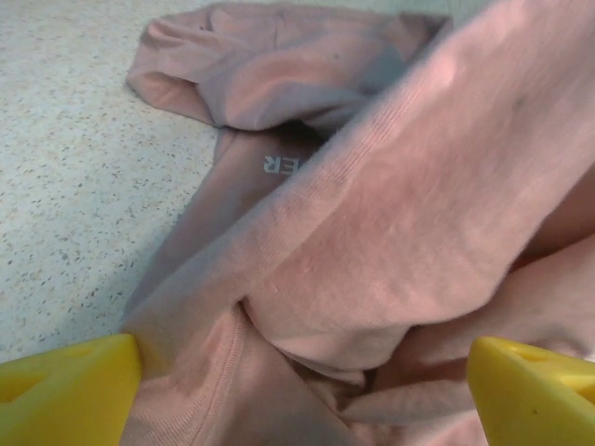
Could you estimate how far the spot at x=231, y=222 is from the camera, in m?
0.263 m.
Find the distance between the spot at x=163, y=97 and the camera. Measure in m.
0.326 m.
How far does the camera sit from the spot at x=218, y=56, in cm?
33.9 cm.
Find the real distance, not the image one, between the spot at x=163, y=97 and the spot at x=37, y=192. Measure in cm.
13.1 cm.
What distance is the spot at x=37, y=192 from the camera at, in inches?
11.3 in.
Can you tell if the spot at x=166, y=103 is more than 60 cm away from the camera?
No.
